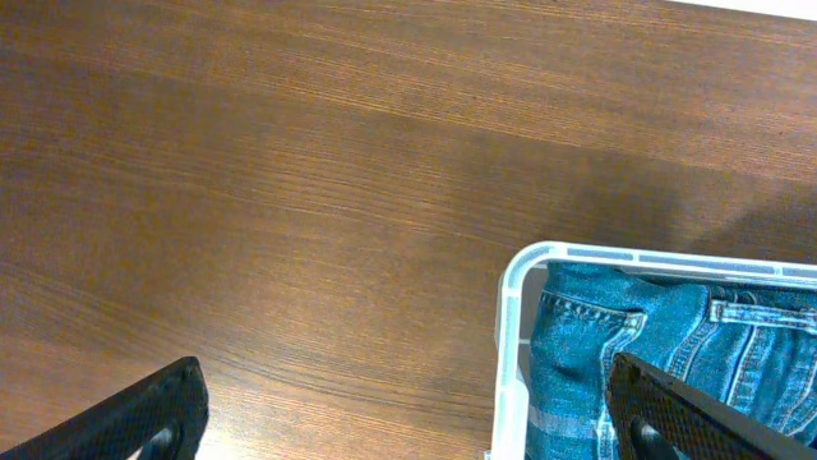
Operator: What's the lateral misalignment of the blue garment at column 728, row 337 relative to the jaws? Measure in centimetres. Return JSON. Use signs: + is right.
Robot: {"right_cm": 20.4}
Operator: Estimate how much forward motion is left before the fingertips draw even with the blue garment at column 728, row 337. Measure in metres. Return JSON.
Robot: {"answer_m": 0.135}
